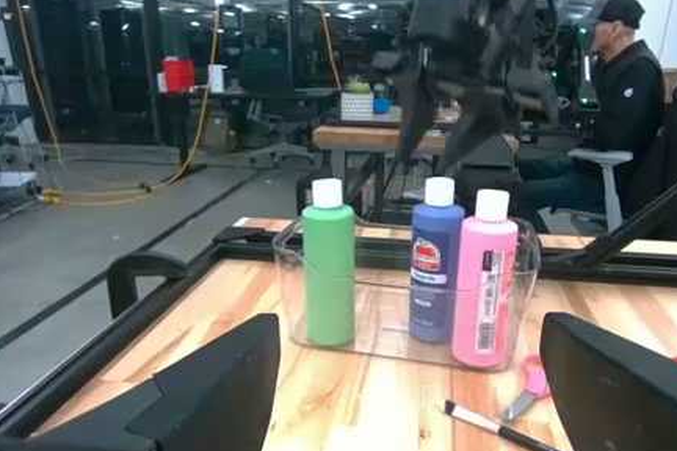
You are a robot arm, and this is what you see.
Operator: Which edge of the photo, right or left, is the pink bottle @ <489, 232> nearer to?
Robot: Right.
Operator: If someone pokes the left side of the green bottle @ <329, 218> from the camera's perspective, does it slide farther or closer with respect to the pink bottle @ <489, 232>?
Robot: Closer.
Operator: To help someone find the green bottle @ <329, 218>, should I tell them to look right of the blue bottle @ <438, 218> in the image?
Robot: No.
